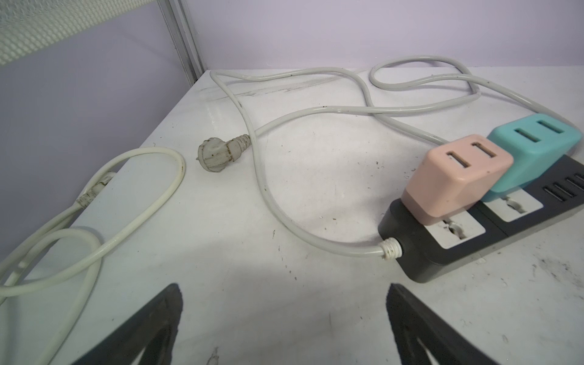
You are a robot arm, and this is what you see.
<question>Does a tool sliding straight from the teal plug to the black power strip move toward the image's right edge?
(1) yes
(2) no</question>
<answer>2</answer>
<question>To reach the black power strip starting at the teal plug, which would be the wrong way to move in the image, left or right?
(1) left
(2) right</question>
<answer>2</answer>
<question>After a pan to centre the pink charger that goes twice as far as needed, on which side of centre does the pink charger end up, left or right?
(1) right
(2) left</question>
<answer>2</answer>
